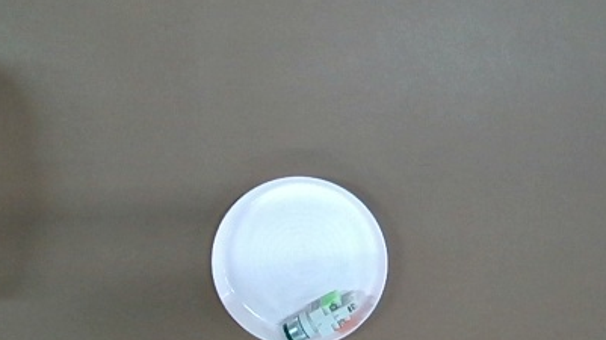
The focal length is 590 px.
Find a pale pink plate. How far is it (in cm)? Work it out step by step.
Position in the image: (293, 234)
Opposite edges: (212, 262), (387, 262)
Span in pixels = 387 - 212 = 175 px
Physical span ≈ 18.5 cm
Depth = focal length * physical span / span in pixels = 590 * 18.5 / 175 = 62.4 cm
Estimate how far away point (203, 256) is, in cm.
62.7
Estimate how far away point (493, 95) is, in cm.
60.6
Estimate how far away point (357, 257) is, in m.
0.623
